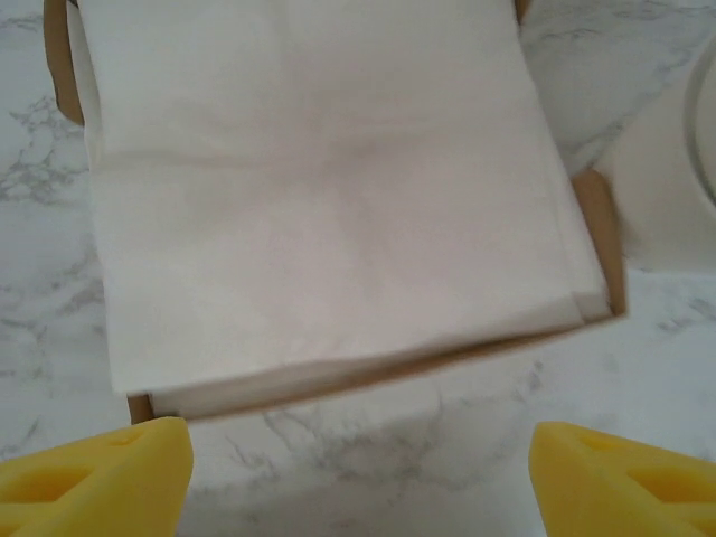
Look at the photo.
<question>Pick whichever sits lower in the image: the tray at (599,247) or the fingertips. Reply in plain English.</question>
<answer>In the image, the fingertips appear lower than the tray at (599,247).</answer>
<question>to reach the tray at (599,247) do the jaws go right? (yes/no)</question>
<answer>Yes</answer>
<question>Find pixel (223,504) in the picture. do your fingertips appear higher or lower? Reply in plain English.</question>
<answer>In the picture, the fingertips appear higher than pixel (223,504).</answer>
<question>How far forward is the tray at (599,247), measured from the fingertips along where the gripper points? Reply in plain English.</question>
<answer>Depth-wise, along the approach, the tray at (599,247) lies in front of the fingers by 10.6cm.</answer>
